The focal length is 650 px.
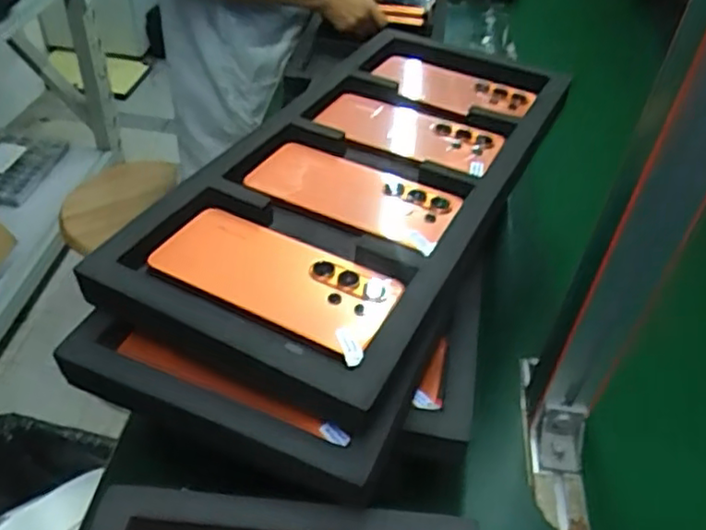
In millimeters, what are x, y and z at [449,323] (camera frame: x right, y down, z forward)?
(74, 45, 497)

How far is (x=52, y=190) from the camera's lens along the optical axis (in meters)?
1.593

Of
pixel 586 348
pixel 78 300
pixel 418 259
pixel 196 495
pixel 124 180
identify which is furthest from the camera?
pixel 78 300

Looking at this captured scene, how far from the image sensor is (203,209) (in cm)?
48.9

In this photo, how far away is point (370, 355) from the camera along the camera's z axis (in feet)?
1.317

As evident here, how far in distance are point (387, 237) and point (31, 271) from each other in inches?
54.51

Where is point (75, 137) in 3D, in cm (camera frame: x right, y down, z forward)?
(-91.0, -41.9, 212.3)

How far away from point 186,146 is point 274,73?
208 mm

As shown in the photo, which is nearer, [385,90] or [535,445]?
[535,445]

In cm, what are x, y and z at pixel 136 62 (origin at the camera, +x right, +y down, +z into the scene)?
(-75.4, -70.4, 225.2)

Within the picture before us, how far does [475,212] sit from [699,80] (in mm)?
183

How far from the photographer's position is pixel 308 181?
0.542 m

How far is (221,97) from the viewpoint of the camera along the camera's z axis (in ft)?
3.457

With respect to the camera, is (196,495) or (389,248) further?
(389,248)

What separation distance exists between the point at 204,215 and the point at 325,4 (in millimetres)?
569

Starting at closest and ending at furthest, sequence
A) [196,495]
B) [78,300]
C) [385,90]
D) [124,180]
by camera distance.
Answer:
[196,495] < [385,90] < [124,180] < [78,300]

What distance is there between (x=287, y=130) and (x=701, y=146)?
1.075ft

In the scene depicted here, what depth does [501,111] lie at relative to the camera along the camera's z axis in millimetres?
640

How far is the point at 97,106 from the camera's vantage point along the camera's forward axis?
167.9 cm

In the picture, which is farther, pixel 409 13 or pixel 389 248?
pixel 409 13

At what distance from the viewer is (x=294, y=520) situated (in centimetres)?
37.8

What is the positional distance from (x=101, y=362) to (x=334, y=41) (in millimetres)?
721

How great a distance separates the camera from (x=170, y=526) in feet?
1.235
